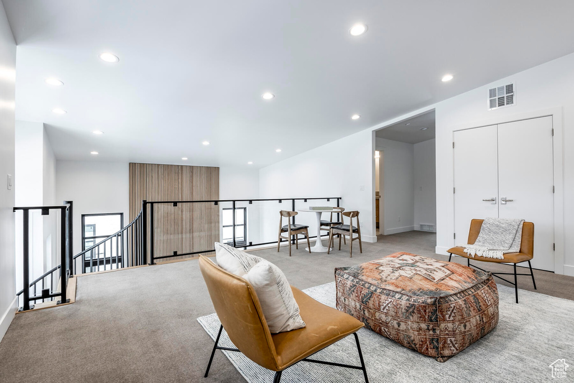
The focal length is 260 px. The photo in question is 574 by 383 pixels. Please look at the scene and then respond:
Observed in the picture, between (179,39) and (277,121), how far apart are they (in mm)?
2809

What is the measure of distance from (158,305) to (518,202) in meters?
4.54

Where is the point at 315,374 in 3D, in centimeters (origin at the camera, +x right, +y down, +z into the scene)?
(16, 104, 150)

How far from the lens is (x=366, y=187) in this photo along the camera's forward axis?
5750 mm

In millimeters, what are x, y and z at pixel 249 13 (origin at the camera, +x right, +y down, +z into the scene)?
(-309, -1472, 2195)

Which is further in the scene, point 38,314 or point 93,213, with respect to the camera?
point 93,213

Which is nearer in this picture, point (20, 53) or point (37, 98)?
point (20, 53)

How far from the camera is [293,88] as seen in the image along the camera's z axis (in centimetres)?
371

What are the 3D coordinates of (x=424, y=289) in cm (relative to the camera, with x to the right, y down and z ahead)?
(89, 63, 171)

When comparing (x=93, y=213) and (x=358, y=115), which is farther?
(x=93, y=213)

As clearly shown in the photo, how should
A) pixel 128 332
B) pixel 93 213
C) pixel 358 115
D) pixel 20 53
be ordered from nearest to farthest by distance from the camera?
pixel 128 332
pixel 20 53
pixel 358 115
pixel 93 213

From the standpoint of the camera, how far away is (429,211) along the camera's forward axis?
287 inches

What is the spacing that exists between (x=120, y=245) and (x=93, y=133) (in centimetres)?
448

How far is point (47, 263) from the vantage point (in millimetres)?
4930

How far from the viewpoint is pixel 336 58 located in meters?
2.92

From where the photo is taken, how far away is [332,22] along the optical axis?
2.34 meters

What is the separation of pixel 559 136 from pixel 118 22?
16.0 feet

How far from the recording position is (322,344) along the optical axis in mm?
1167

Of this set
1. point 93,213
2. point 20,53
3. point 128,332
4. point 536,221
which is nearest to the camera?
point 128,332

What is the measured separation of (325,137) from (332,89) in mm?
2660

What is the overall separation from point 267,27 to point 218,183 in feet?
25.9

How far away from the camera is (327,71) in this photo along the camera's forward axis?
322cm

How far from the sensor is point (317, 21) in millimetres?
2324
